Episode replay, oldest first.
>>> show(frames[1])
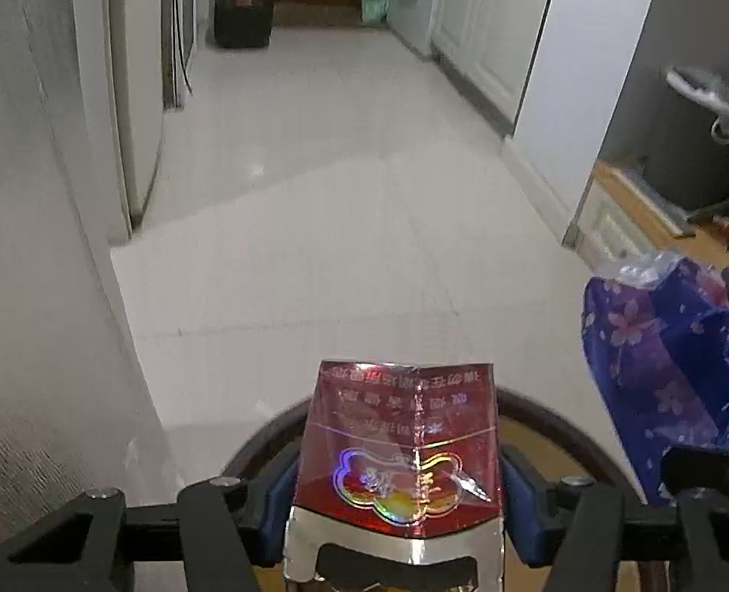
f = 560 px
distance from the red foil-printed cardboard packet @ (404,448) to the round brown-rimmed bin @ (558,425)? Approximately 0.224 m
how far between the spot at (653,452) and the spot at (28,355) Approximately 0.327 m
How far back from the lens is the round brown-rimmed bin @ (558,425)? Approximately 0.327 m
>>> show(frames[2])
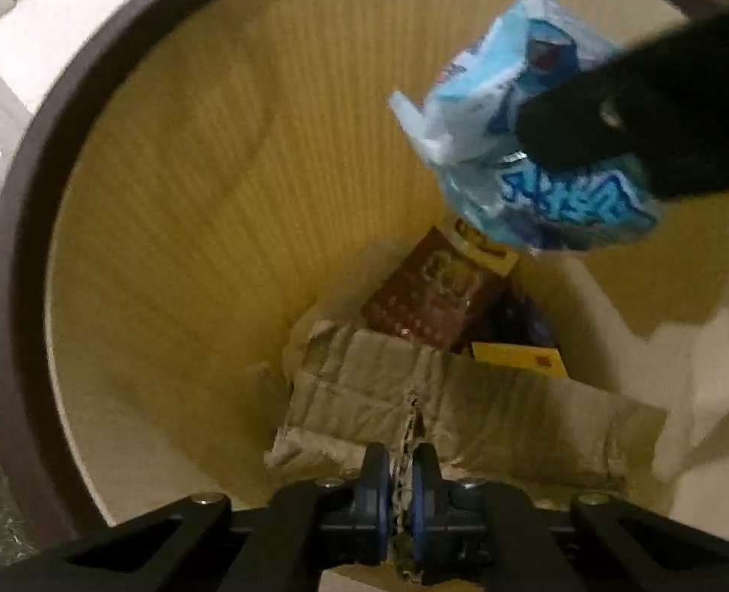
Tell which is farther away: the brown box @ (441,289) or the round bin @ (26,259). The brown box
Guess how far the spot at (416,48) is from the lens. Approximately 0.219 m
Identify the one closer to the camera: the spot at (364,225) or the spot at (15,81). The spot at (364,225)
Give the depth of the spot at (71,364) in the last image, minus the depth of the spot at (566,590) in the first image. 0.061 m
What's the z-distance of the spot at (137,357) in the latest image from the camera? Approximately 0.168 m
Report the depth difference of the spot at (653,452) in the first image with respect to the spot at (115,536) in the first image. Approximately 0.094 m
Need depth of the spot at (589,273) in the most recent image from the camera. Approximately 0.308 m
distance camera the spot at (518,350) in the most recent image Approximately 0.288 m
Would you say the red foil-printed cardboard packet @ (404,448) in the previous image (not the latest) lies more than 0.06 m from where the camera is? Yep
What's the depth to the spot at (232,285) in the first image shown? Approximately 1.164 m
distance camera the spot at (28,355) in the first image Approximately 0.293 m
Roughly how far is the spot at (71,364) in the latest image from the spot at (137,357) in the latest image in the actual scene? Approximately 0.043 m
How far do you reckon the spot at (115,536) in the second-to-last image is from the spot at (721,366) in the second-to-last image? Approximately 0.182 m
